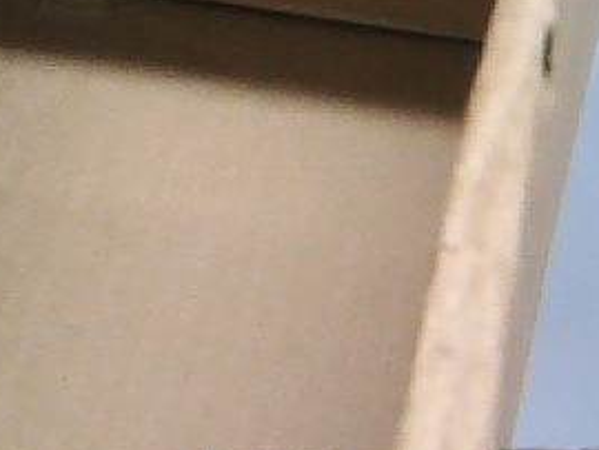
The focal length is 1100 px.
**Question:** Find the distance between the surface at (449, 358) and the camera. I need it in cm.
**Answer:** The surface at (449, 358) sits about 10.1 cm away.

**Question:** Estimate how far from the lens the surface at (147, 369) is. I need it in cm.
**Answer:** 30.5 cm, roughly.

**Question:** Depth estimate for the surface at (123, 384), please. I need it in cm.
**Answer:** Its depth is about 30.4 cm.

